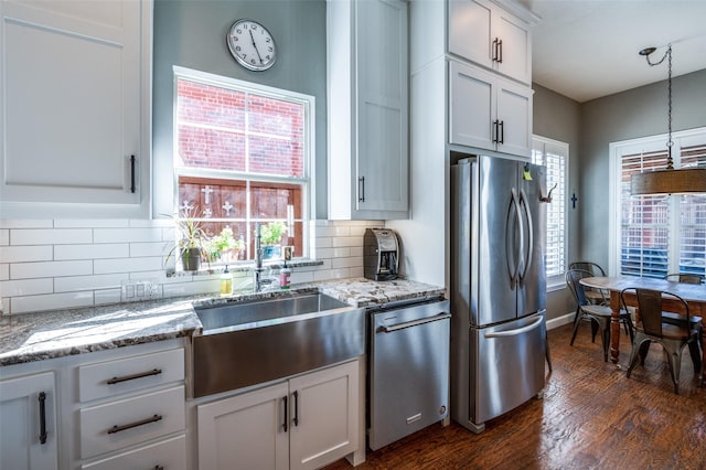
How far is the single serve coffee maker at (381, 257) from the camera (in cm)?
251.4
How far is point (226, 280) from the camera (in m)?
2.04
